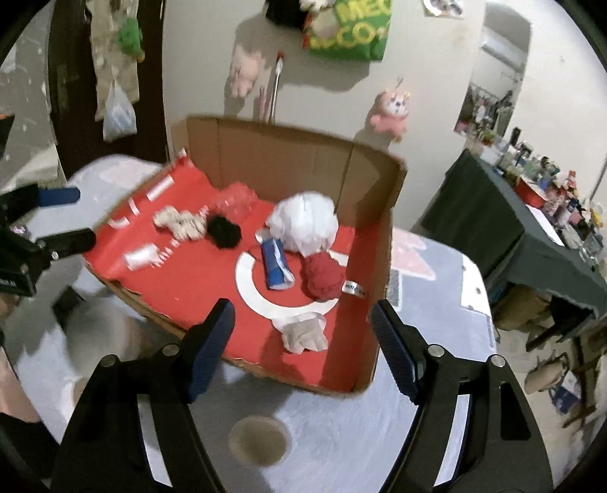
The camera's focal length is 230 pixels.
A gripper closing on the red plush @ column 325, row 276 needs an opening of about 4.6 centimeters.
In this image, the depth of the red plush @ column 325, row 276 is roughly 25.8 centimeters.
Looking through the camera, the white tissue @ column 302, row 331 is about 22.0 centimeters away.
